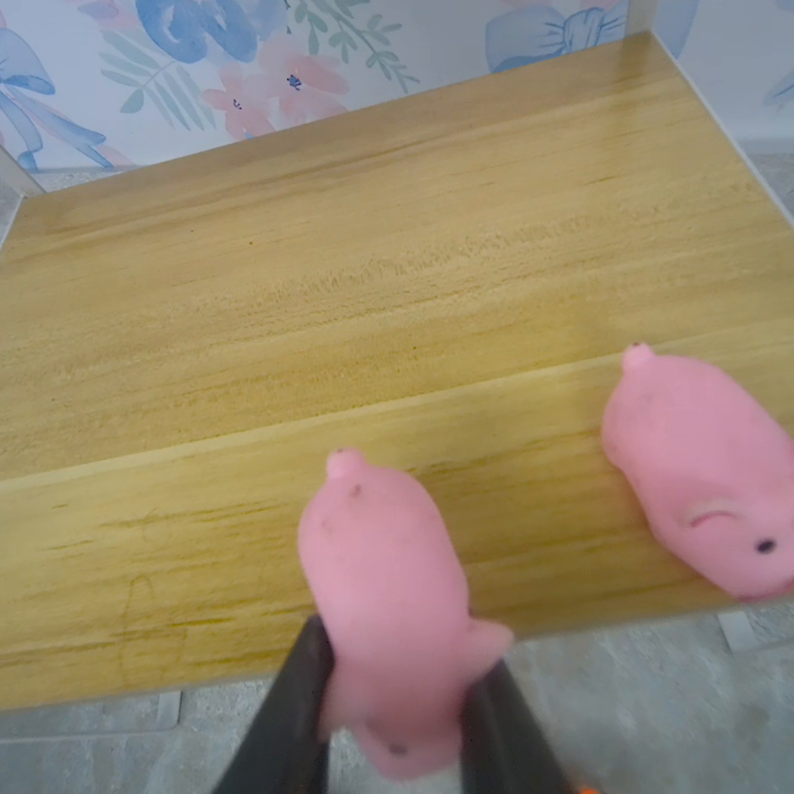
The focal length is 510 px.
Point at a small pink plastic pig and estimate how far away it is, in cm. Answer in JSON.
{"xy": [723, 479], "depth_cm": 9.4}
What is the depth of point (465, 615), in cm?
8.4
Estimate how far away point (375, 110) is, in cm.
21.9
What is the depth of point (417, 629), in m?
0.079
